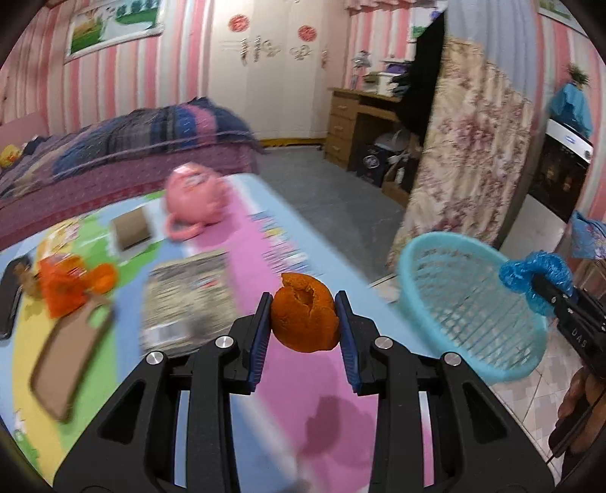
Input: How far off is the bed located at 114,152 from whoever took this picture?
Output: 27.3 inches
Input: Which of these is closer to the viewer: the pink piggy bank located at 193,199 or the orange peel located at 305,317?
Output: the orange peel
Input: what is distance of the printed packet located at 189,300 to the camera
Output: 7.2 inches
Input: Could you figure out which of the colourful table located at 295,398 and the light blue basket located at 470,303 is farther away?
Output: the light blue basket
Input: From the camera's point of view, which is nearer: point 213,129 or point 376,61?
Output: point 213,129
